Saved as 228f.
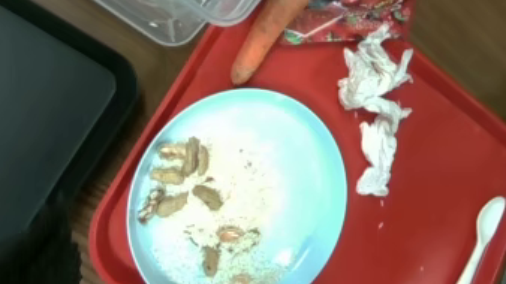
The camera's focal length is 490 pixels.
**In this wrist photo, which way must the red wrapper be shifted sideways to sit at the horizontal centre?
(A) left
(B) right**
(A)

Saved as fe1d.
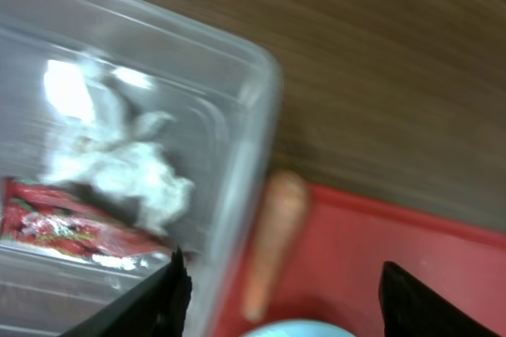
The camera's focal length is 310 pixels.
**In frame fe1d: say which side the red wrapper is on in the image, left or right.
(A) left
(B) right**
(A)

